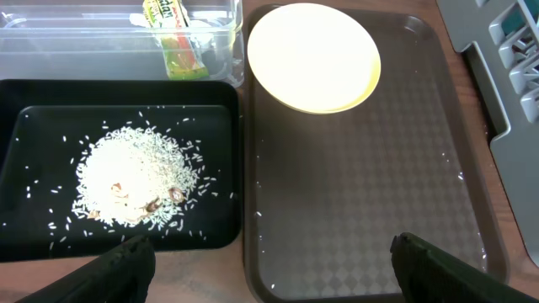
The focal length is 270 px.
sideways offset the brown tray at (364, 173) vs gripper
(A) left: 11.6 cm (B) right: 11.6 cm
-> B
Give the straight-line distance between the black tray at (66, 106) and the tool tip.
(A) 8.3 cm (B) 17.1 cm (C) 35.3 cm (D) 72.8 cm
-> C
Please find the distance between the snack wrapper and the gripper's fingertips.
(A) 19.3 cm (B) 32.4 cm
-> B
